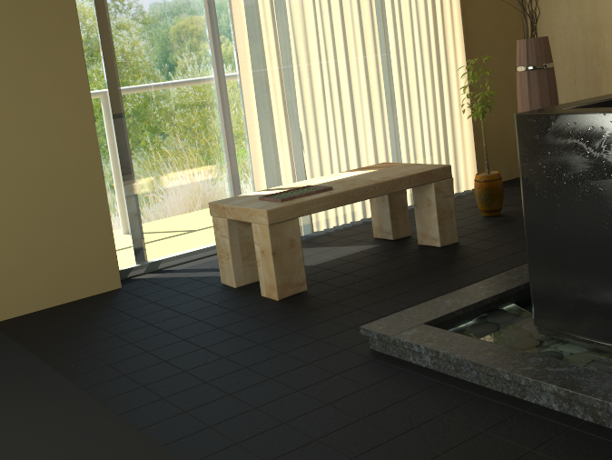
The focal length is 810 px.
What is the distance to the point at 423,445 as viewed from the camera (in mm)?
2088

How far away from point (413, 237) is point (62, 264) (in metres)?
1.81

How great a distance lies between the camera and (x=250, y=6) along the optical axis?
4.32 meters

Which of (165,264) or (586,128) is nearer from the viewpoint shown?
(586,128)

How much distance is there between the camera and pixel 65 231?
12.8ft

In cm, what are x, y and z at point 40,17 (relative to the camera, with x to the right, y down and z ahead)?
(-124, -99, 372)

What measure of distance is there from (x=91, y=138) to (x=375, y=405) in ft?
7.28

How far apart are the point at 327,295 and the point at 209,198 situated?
4.24ft

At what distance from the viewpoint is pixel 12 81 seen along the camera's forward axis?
3681mm

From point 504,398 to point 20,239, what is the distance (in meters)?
2.44

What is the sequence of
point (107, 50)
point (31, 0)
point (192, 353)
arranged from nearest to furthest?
point (192, 353) < point (31, 0) < point (107, 50)

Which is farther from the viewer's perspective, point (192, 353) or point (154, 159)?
point (154, 159)

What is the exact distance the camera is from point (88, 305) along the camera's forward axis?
3848 millimetres

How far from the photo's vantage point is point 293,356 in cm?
282

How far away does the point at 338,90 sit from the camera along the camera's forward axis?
4.73m

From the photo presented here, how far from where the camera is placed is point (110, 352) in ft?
10.3

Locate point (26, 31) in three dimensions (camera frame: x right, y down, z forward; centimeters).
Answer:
(-130, -92, 370)

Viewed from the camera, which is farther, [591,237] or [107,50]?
[107,50]

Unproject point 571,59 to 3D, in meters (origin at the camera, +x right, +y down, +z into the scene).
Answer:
(1.83, -1.17, 5.45)

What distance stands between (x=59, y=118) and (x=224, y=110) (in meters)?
1.01

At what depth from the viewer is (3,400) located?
2.78 m

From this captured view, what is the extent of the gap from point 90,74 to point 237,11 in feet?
2.79

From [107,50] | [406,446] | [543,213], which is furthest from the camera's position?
[107,50]
